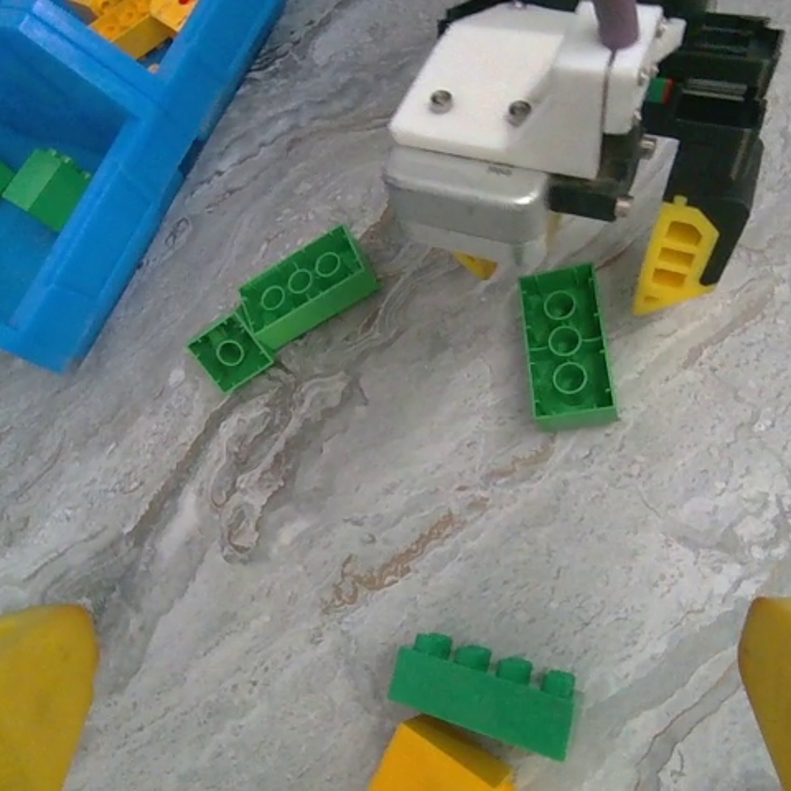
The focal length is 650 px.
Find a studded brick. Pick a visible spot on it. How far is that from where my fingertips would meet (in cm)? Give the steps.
Where the fingertips would meet: pixel (414, 639), depth ≈ 9.3 cm
Studded brick: pixel (483, 696), depth ≈ 22.0 cm
Forward = object depth - fingertip depth = 22.0 - 9.3 = 12.7 cm
Right of the fingertips ≈ 2.6 cm
Down from the fingertips ≈ 6.8 cm
Total distance = √(forward² + right² + down²) = √(12.7² + 2.6² + 6.8²) = 14.6 cm
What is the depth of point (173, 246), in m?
0.384
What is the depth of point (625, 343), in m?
0.272
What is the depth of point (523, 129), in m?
0.144
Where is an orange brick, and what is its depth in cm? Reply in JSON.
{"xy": [439, 763], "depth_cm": 21.7}
